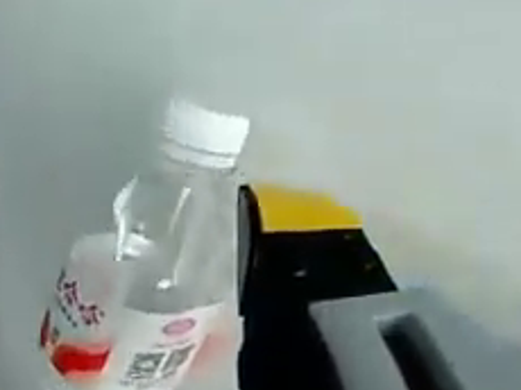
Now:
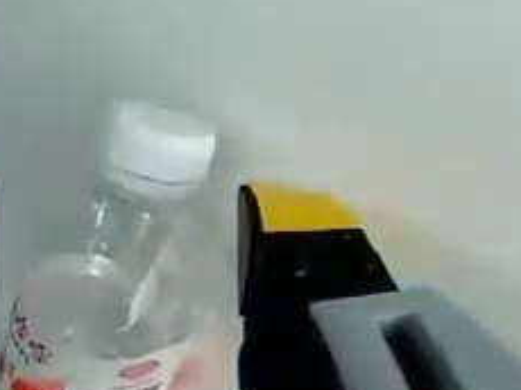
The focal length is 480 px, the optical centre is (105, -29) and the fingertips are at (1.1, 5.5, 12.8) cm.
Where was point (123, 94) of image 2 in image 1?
[138, 108]
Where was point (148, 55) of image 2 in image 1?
[161, 74]
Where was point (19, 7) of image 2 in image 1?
[44, 23]
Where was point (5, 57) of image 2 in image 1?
[28, 69]
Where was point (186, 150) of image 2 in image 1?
[228, 125]
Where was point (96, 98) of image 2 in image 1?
[110, 114]
